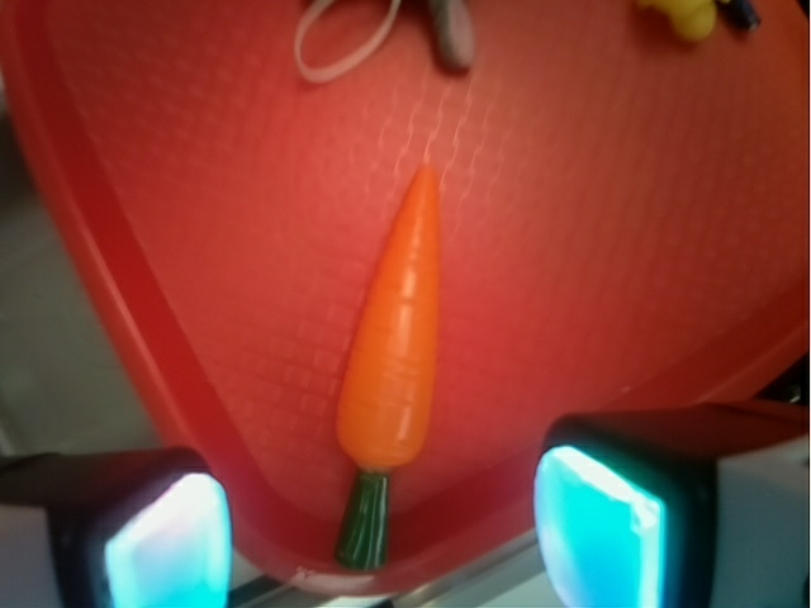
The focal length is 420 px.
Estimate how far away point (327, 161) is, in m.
0.149
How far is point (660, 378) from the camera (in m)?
0.151
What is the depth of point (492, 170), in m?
0.149
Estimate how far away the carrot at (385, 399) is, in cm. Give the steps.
Actual size ≈ 13.6 cm
Edges: (360, 569), (420, 167)
Size in the image = √((420 - 360)² + (569 - 167)²) = 406 px
Depth = focal length · actual size / size in the image = 420 · 13.6 / 406 = 14.1 cm
